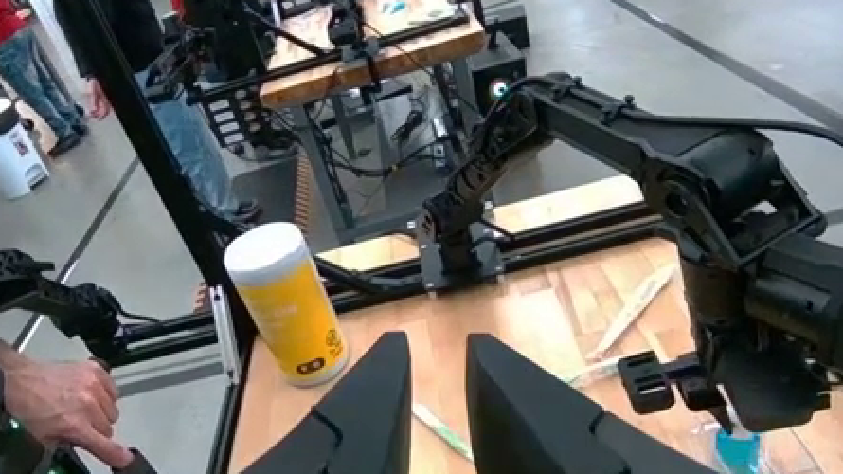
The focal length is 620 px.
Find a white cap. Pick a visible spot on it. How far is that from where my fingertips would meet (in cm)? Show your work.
Where the fingertips would meet: pixel (445, 360), depth ≈ 10.9 cm
White cap: pixel (268, 251), depth ≈ 78.0 cm
Forward = object depth - fingertip depth = 78.0 - 10.9 = 67.1 cm
Right of the fingertips ≈ -15.9 cm
Down from the fingertips ≈ -2.5 cm
Total distance = sqrt(forward^2 + right^2 + down^2) = sqrt(67.1^2 + (-15.9)^2 + (-2.5)^2) = 69.0 cm
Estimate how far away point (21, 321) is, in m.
2.976
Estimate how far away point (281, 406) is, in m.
0.854
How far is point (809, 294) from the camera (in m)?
0.376
